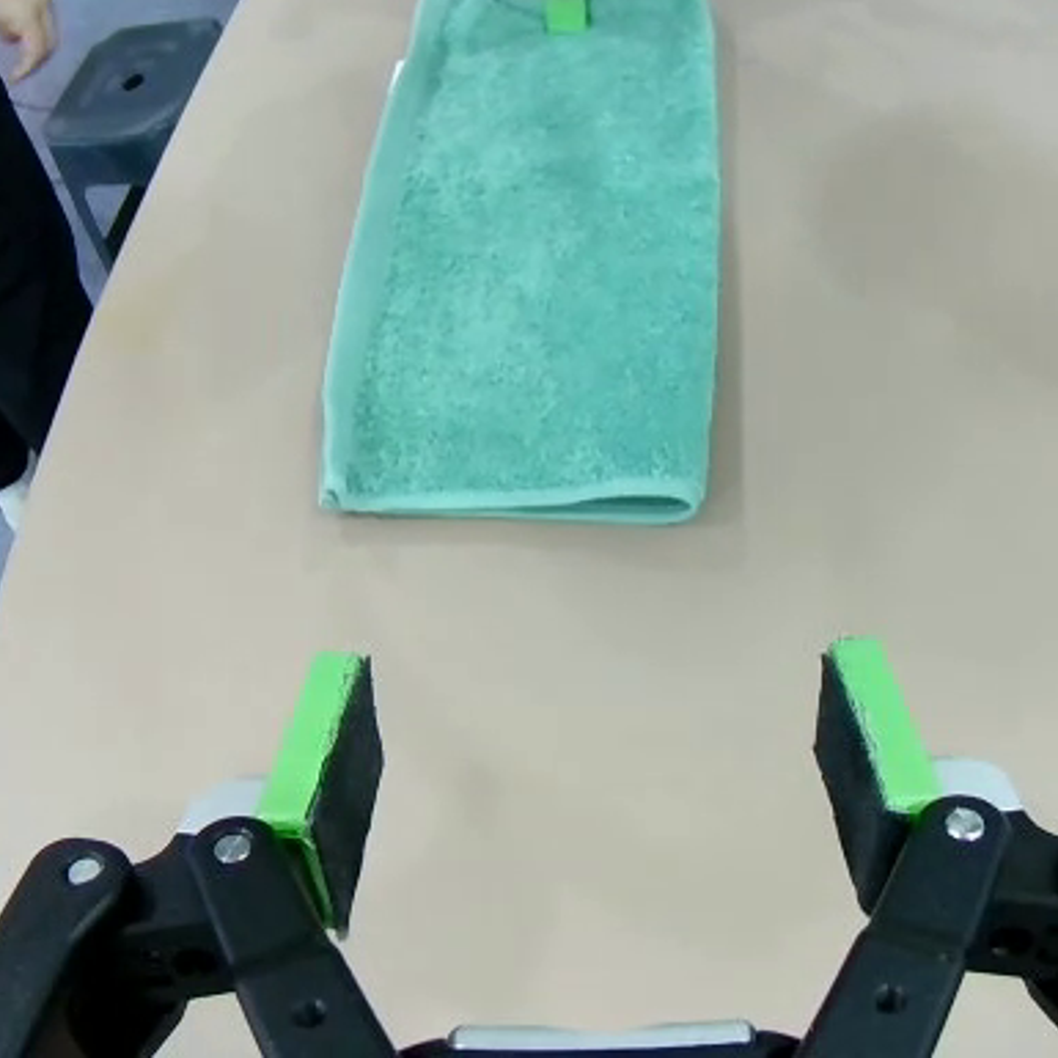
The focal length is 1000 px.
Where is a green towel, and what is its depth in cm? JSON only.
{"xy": [526, 317], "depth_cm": 44.2}
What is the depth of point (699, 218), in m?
0.457
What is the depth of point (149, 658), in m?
0.387
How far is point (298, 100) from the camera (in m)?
0.548
